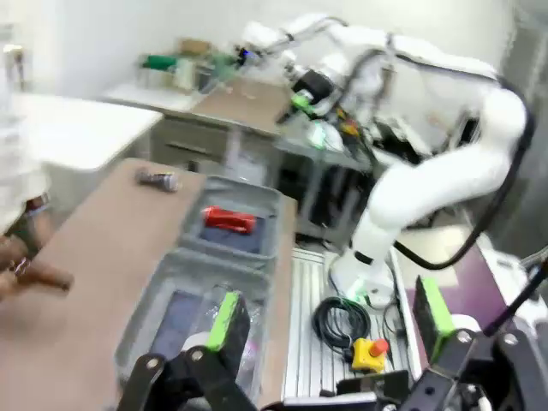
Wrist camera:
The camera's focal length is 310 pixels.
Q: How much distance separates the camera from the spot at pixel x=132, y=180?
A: about 88 centimeters
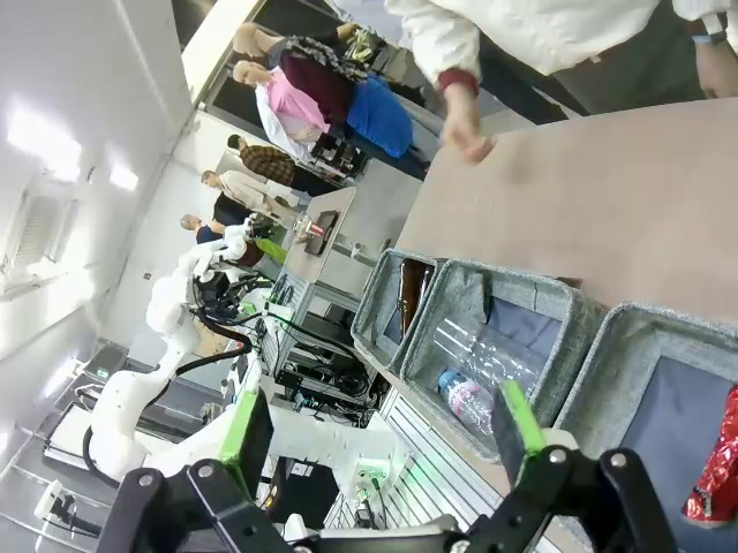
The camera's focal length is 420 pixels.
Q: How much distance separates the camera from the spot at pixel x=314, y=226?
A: about 248 centimeters
